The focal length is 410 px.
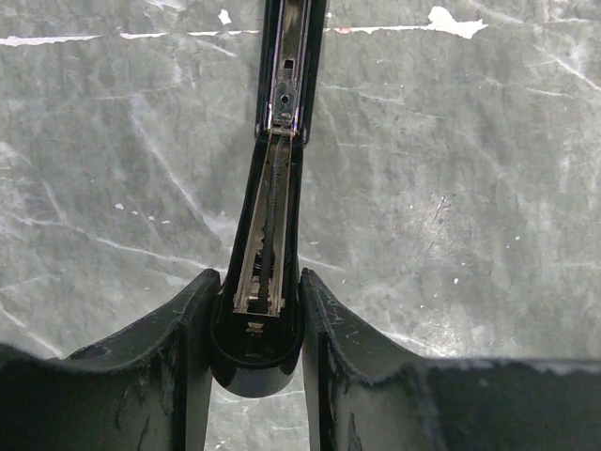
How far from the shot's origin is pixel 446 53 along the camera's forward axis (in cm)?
24.2

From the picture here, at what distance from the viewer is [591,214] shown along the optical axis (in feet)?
0.828

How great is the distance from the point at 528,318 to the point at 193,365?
22.9 cm

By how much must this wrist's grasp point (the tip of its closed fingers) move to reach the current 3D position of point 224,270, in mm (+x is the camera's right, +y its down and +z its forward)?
(-32, 9, 98)

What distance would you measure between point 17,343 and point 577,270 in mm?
352

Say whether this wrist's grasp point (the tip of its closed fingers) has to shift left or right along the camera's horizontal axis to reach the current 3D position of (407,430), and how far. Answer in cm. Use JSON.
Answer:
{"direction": "right", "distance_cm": 2.6}

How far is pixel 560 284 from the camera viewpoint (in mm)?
255

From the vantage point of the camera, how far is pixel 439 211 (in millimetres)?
249

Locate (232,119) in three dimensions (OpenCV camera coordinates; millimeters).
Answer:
(-41, -63, 239)

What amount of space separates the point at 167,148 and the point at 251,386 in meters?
0.168

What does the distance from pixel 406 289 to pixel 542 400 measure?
22.5 centimetres

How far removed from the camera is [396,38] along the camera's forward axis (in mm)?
240

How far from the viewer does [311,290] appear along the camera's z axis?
0.118 meters

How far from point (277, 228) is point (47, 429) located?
10.6cm

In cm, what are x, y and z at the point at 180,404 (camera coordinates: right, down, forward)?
(-2.6, 3.9, 8.6)

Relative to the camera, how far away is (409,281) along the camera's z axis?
0.251 meters

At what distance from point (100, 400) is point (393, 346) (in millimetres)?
53

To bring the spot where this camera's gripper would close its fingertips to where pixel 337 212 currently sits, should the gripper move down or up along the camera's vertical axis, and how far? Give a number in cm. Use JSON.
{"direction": "up", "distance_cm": 2.6}

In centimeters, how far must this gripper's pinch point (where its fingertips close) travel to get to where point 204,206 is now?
10.8

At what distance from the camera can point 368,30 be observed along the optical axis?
0.239 m

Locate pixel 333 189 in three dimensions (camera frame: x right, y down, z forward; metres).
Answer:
(0.020, -0.022, 0.245)

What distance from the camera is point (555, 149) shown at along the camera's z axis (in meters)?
0.248
